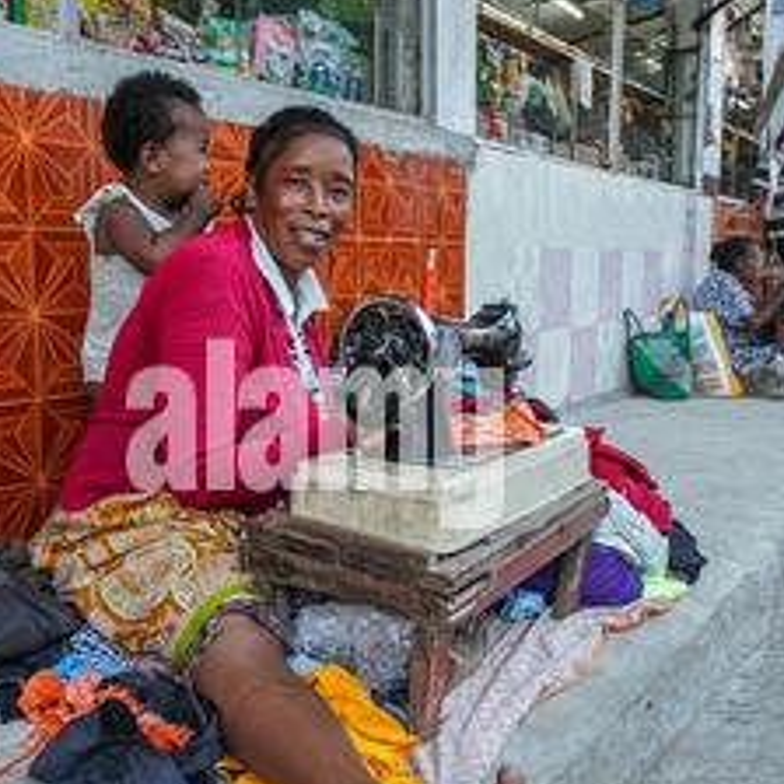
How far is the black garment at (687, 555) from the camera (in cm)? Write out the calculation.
Edge pixels: (687, 525), (687, 584)
True size ≈ 17.4 cm
Apparent size = 584 - 525 = 59 px
Focal length ≈ 1000 px
Depth = focal length × true size / apparent size = 1000 × 17.4 / 59 = 294.9 cm
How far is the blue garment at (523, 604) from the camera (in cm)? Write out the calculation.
Edge pixels: (497, 613), (548, 604)
True size ≈ 13.2 cm
Apparent size = √((548 - 497)² + (613 - 604)²) = 52 px
Depth = focal length × true size / apparent size = 1000 × 13.2 / 52 = 253.8 cm
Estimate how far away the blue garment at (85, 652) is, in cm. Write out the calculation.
Edge pixels: (78, 630), (128, 671)
True size ≈ 14.1 cm
Apparent size = √((128 - 78)² + (671 - 630)²) = 65 px
Depth = focal length × true size / apparent size = 1000 × 14.1 / 65 = 216.9 cm
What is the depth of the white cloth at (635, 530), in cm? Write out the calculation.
Edge pixels: (602, 518), (668, 568)
True size ≈ 22.9 cm
Apparent size = √((668 - 602)² + (568 - 518)²) = 83 px
Depth = focal length × true size / apparent size = 1000 × 22.9 / 83 = 275.9 cm
